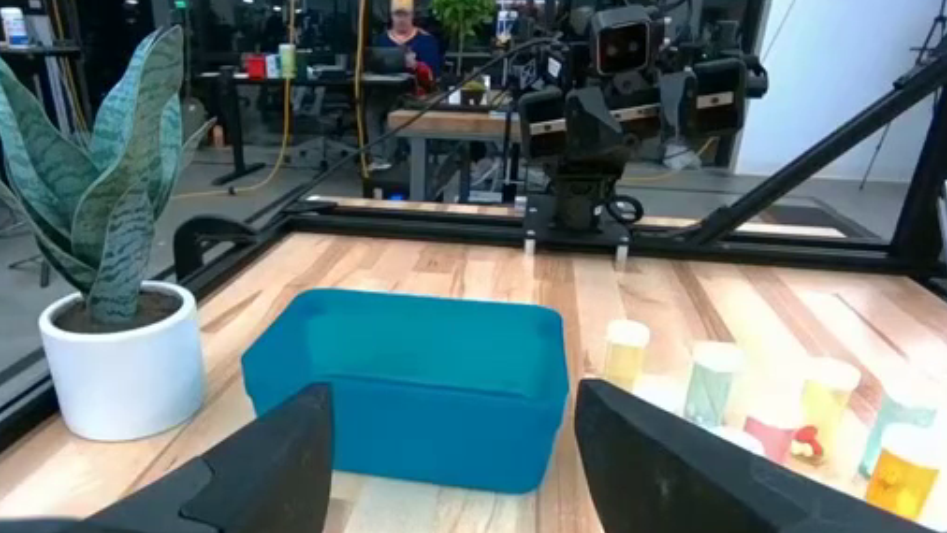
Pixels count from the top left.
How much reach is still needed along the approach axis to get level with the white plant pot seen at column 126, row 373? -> 0.238 m
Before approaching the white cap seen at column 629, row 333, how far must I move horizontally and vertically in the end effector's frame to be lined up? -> 0.138 m right, 0.102 m down
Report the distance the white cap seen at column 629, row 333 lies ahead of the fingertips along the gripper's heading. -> 0.278 m
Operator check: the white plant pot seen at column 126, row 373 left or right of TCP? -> left
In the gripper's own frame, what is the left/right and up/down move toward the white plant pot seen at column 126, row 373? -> 0.184 m left, 0.112 m down
